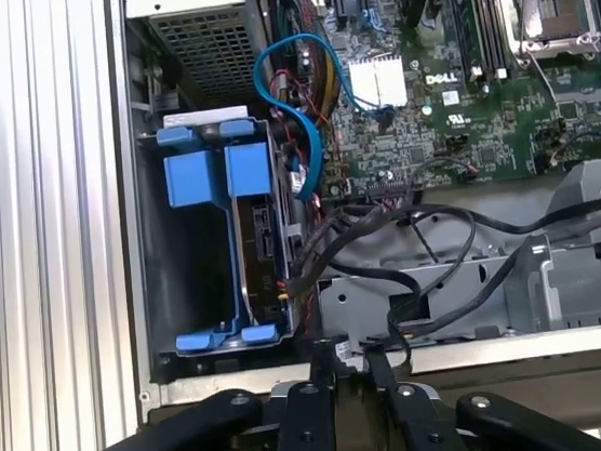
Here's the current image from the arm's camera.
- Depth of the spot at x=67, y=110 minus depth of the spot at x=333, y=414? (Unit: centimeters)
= 30.1
